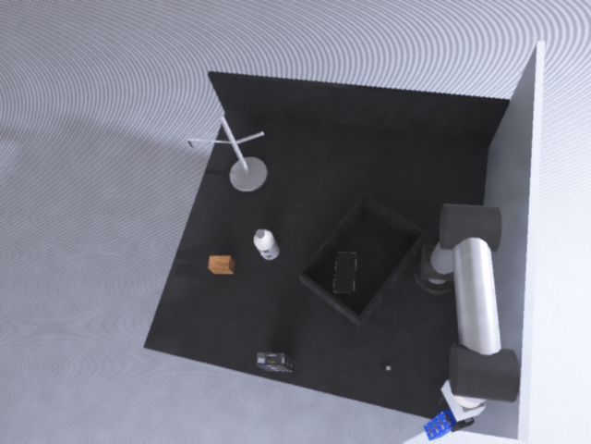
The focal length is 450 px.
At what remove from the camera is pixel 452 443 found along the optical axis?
6.914 feet

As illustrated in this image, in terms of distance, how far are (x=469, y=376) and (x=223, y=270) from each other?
96.8 cm

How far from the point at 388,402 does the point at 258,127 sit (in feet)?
3.92

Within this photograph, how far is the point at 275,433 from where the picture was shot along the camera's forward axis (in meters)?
2.23

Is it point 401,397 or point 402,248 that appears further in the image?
point 402,248

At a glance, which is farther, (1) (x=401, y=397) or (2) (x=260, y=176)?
(2) (x=260, y=176)

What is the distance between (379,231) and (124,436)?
1.75m

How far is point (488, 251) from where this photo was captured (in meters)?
1.01

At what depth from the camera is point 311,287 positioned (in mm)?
1546

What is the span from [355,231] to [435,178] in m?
0.37

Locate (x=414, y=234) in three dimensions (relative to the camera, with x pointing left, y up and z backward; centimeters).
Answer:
(-41.7, -4.4, -156.7)

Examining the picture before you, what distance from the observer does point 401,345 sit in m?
1.49

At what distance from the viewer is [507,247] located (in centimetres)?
125.6

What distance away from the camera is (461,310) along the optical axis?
0.99 meters

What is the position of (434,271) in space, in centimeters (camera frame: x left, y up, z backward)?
(-43.7, -15.5, -140.2)

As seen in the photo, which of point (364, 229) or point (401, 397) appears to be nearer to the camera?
point (401, 397)

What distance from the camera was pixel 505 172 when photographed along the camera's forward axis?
1432mm
